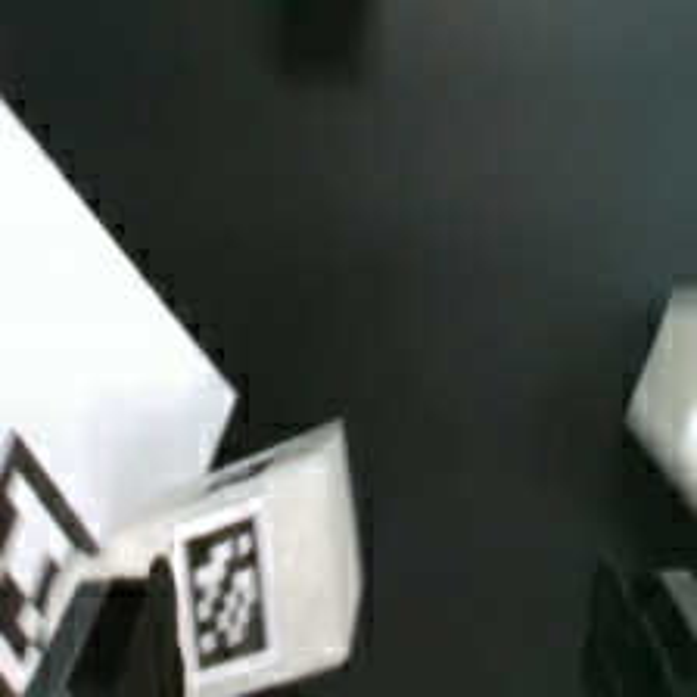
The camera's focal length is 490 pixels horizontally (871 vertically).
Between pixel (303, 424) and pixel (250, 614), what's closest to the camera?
pixel (250, 614)
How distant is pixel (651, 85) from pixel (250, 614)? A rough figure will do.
0.14 m
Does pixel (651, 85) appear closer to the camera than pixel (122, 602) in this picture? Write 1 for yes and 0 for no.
0
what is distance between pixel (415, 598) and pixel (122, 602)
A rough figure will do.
0.10 m
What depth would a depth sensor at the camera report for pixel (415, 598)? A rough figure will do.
0.15 m
